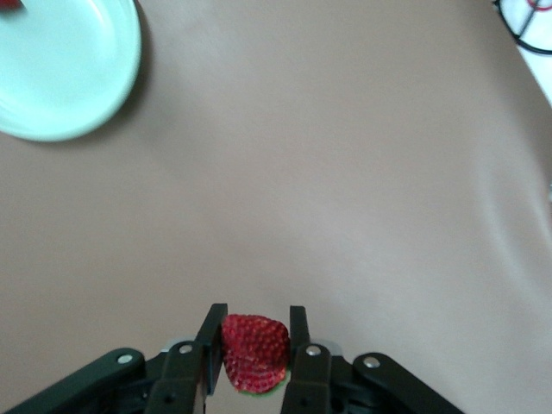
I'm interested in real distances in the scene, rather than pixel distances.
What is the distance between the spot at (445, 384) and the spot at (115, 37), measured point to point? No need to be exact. 22 inches.
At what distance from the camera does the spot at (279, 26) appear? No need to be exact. 14 inches.
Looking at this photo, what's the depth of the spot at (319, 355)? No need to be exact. 5 inches.
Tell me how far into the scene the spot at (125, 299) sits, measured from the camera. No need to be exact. 15 inches.
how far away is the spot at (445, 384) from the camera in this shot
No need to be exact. 17 inches.
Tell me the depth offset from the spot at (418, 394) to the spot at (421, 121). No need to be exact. 11 inches.
